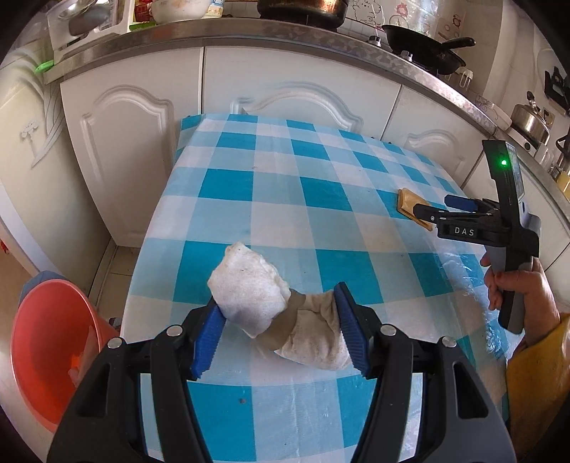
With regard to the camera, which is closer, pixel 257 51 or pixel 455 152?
pixel 257 51

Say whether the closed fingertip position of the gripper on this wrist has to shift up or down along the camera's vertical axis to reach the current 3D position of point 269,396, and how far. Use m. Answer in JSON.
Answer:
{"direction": "down", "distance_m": 0.067}

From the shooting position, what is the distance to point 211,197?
211 millimetres

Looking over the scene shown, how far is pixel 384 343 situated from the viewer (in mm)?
63

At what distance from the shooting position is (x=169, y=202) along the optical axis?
0.20m

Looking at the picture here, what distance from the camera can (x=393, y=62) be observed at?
0.28m

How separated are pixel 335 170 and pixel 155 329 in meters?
0.28

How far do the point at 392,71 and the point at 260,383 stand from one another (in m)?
0.51

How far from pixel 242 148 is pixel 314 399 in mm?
299

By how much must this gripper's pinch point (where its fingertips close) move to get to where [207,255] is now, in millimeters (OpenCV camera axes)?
(-59, -16, 37)

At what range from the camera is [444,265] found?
0.700 feet

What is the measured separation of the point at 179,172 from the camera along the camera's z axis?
23.1 cm

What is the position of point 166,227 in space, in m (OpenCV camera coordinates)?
(-0.104, -0.005, 0.177)

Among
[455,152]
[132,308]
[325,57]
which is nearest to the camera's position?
[132,308]

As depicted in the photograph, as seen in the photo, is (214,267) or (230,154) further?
(230,154)

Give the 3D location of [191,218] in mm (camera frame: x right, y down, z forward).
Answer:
(-83, -13, 189)

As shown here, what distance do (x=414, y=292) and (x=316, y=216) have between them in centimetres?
12.8

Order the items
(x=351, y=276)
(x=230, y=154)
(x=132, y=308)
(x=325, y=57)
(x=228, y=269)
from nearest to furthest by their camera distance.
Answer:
(x=228, y=269) < (x=132, y=308) < (x=351, y=276) < (x=230, y=154) < (x=325, y=57)

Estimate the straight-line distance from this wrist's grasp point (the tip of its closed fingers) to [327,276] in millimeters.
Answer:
60

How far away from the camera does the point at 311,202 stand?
235 mm

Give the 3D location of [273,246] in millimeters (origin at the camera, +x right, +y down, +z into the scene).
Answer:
(-7, 12, 187)

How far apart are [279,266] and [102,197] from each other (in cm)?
64.9

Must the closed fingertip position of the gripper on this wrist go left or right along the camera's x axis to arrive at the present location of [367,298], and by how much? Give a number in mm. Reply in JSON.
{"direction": "right", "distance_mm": 72}

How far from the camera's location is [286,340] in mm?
99

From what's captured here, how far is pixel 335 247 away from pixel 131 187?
56.5cm

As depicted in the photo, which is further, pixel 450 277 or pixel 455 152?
pixel 455 152

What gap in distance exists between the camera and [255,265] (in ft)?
0.34
